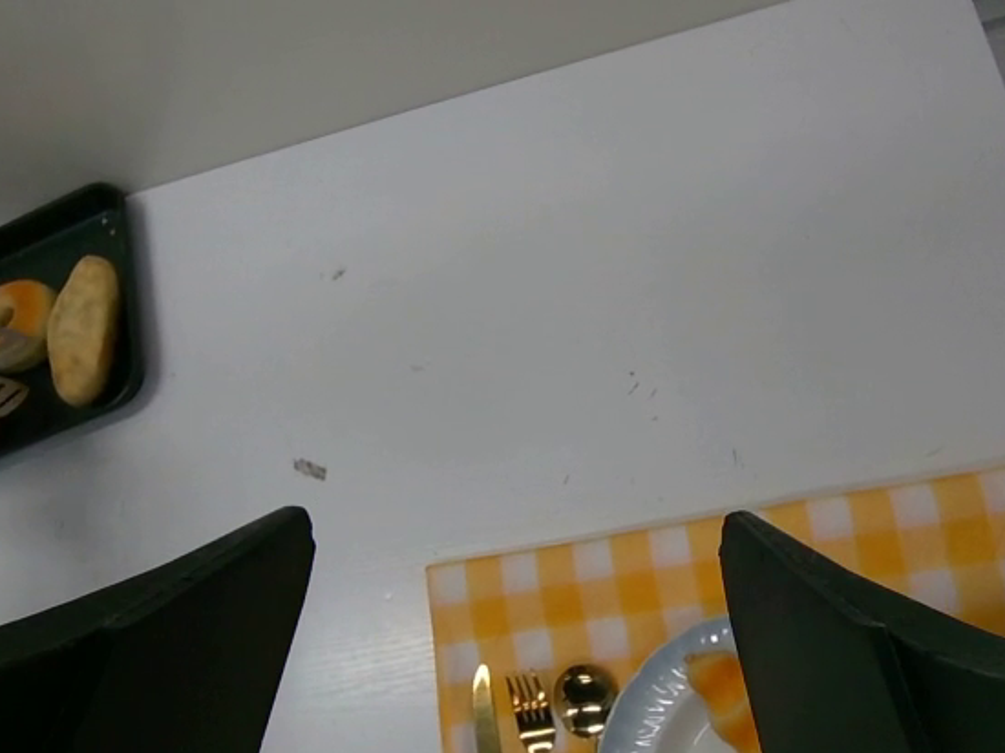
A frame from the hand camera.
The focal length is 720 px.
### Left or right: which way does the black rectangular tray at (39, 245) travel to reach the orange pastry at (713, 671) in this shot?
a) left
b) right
b)

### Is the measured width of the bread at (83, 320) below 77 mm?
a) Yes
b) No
a)

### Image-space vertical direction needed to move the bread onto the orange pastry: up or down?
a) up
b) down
b)

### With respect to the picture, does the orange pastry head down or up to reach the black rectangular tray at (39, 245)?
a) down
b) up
b)

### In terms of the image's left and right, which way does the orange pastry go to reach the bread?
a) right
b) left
b)

